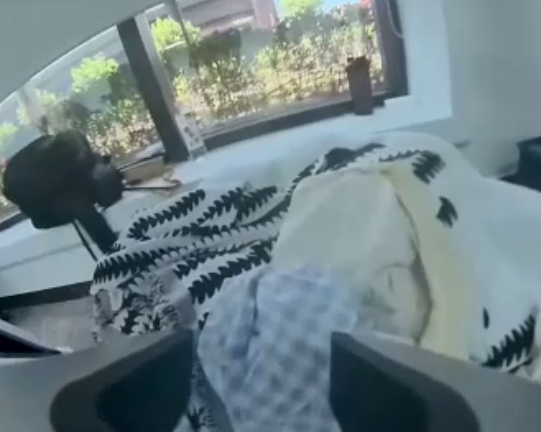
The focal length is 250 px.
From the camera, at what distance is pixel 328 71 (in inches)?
35.37

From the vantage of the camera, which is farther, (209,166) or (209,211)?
(209,166)

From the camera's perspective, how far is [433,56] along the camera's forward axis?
61.8 cm

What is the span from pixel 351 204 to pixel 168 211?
1.188 feet

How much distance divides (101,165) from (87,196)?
12.1 centimetres

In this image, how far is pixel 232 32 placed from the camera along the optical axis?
2.613ft

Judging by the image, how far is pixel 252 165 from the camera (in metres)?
0.579

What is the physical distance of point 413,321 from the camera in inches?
9.59

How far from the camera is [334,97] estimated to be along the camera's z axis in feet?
2.973

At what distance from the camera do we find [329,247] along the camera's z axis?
1.057 ft

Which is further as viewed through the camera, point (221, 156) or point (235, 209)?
point (221, 156)

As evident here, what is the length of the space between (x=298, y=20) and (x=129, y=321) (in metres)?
1.077

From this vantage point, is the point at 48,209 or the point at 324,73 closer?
the point at 48,209

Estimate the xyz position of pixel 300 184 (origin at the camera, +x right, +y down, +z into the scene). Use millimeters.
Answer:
(53, -56, 440)

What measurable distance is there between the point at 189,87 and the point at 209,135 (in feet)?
0.727

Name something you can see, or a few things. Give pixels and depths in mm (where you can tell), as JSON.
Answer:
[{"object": "checked shirt", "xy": [277, 350]}, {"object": "cream garment", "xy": [382, 237], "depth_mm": 288}, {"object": "black bag", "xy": [55, 179], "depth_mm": 655}, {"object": "black-and-white leaf-print cloth", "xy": [204, 225], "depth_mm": 459}]

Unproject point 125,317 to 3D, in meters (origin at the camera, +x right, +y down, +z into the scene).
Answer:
(-0.268, 0.192, 0.404)

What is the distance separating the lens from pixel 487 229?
1.066 feet
